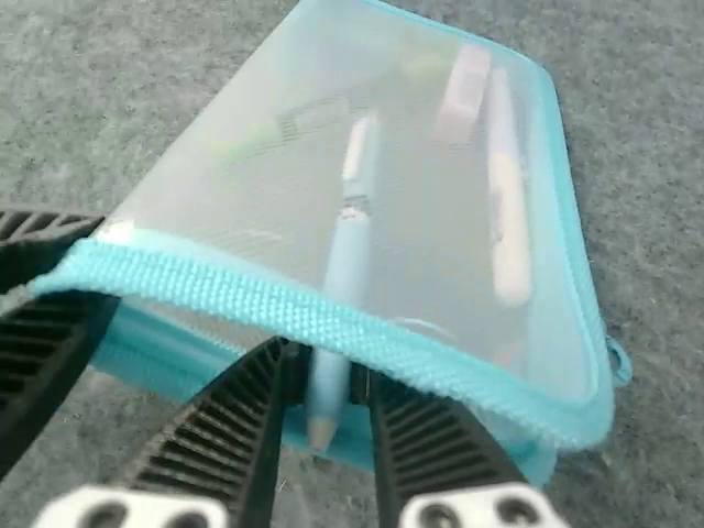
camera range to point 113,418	0.18 m
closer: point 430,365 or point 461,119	point 430,365
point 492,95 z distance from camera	0.22 m
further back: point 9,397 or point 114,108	point 114,108
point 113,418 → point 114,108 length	0.14 m
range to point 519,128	0.21 m
